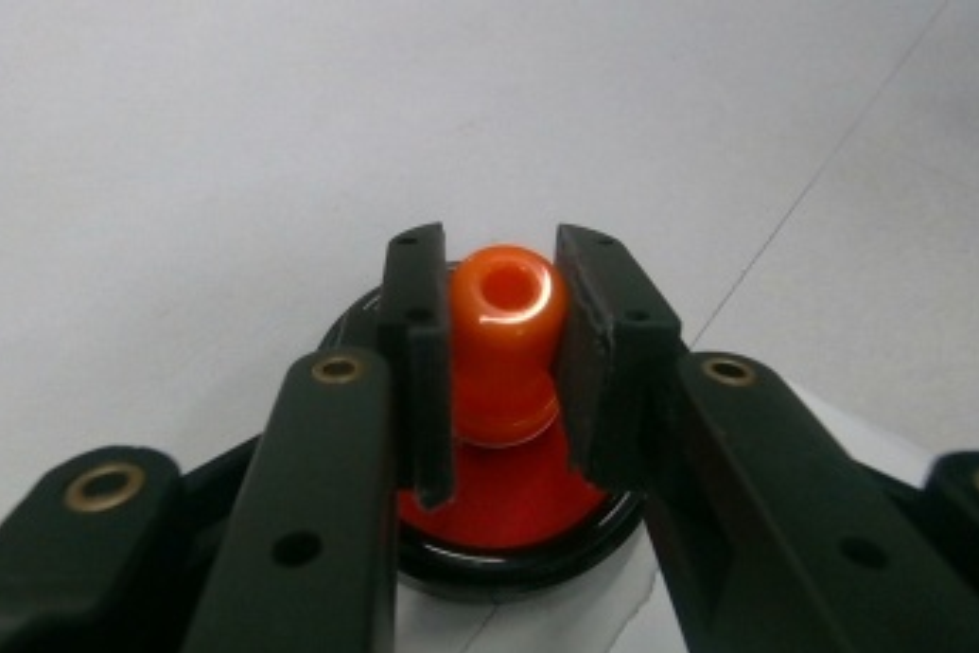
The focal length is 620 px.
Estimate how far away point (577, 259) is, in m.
0.091
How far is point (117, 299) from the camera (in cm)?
13.7
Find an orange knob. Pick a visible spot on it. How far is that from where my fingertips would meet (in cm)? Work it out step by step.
Where the fingertips would meet: at (484, 314), depth ≈ 10.8 cm
Orange knob: at (503, 285), depth ≈ 9.3 cm
Forward = object depth - fingertip depth = 9.3 - 10.8 = -1.5 cm
Right of the fingertips ≈ 0.2 cm
Down from the fingertips ≈ -0.4 cm
Straight-line distance = √(forward² + right² + down²) = √((-1.5)² + 0.2² + (-0.4)²) = 1.6 cm
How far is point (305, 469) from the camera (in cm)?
5.7
